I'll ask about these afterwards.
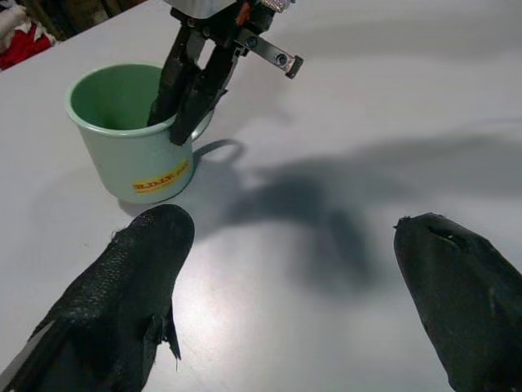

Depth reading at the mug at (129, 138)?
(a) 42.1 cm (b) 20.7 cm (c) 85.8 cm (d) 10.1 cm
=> (b)
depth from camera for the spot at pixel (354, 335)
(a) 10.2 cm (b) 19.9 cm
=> (b)
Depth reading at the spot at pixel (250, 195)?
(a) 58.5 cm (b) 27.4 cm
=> (b)
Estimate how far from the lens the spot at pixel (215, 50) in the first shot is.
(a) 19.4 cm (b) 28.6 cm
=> (a)
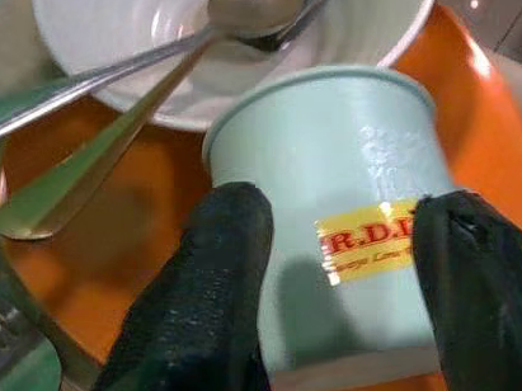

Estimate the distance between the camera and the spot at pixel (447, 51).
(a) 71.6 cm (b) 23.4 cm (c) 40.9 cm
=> (b)
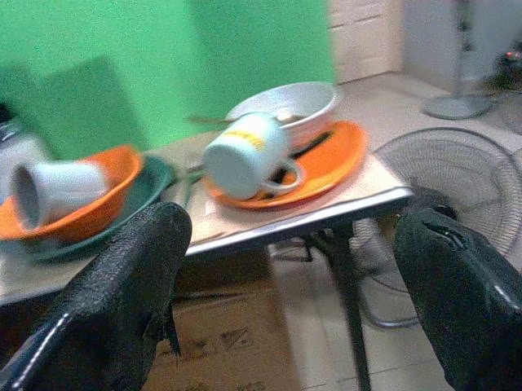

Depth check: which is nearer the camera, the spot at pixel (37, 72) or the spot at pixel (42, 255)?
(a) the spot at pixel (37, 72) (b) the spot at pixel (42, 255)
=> (b)
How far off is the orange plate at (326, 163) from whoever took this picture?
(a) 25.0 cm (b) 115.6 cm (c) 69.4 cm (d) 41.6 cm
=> (d)
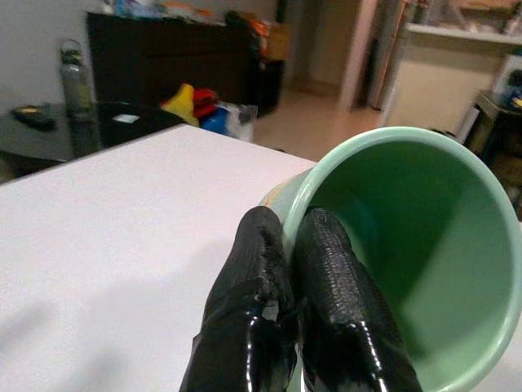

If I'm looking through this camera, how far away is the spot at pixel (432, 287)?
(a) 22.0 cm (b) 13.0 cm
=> (b)
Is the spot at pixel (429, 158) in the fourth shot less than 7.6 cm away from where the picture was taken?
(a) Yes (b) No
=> (b)
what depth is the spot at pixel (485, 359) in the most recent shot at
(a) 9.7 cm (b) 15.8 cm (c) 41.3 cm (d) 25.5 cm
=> (a)
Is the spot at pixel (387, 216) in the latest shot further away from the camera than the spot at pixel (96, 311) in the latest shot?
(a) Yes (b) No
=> (b)
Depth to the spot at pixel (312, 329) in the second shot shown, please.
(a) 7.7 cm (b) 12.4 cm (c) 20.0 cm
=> (b)
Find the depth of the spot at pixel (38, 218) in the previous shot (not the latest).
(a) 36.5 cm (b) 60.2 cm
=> (a)
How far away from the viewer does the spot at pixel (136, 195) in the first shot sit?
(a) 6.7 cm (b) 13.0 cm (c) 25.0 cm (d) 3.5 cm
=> (c)
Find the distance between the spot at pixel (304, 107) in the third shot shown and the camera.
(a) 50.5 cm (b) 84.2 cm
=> (a)
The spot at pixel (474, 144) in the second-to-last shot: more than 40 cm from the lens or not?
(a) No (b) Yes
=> (b)
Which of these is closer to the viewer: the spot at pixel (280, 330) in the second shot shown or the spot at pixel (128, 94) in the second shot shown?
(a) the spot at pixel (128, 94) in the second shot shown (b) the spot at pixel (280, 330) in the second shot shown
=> (b)
